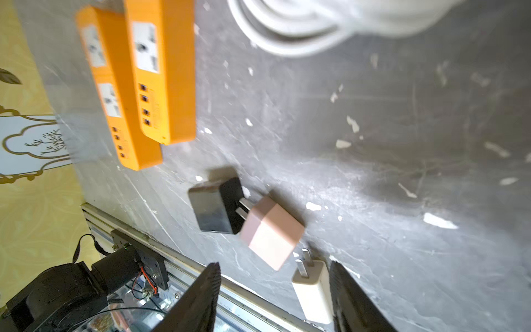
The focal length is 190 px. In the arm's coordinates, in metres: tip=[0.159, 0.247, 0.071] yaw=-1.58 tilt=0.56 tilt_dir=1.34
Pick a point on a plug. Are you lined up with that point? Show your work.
Plug: pixel (271, 232)
Spot straight below the gripper: (316, 206)
Gap right in the picture: about -0.024 m
Gap up in the picture: about -0.015 m
Picture right, in the arm's axes = (cos(yaw), sin(yaw)) = (cos(-1.58), sin(-1.58)) = (-0.009, -1.000)
Picture up, in the arm's axes = (-sin(yaw), cos(yaw)) = (1.000, -0.009)
Move = gap right * picture right + gap up * picture up = -0.024 * (-0.009, -1.000) + (-0.015) * (1.000, -0.009) = (-0.015, 0.024) m
Goal = tip + move = (0.159, 0.247) + (-0.015, 0.024) = (0.144, 0.271) m
Distance to move = sqrt((-0.015)^2 + 0.024^2) = 0.028 m
Lined up (within 0.02 m)? 0.028 >= 0.02, so no
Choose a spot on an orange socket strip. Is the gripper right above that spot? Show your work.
Orange socket strip: pixel (159, 20)
Spot straight below the gripper: (316, 206)
Gap right in the picture: about -0.113 m
Gap up in the picture: about 0.126 m
Picture right, in the arm's axes = (cos(yaw), sin(yaw)) = (cos(-1.58), sin(-1.58)) = (-0.009, -1.000)
Picture up, in the arm's axes = (-sin(yaw), cos(yaw)) = (1.000, -0.009)
Move = gap right * picture right + gap up * picture up = -0.113 * (-0.009, -1.000) + 0.126 * (1.000, -0.009) = (0.127, 0.112) m
Goal = tip + move = (0.159, 0.247) + (0.127, 0.112) = (0.286, 0.359) m
Distance to move = sqrt(0.127^2 + 0.112^2) = 0.169 m
Lined up (within 0.02 m)? 0.169 >= 0.02, so no
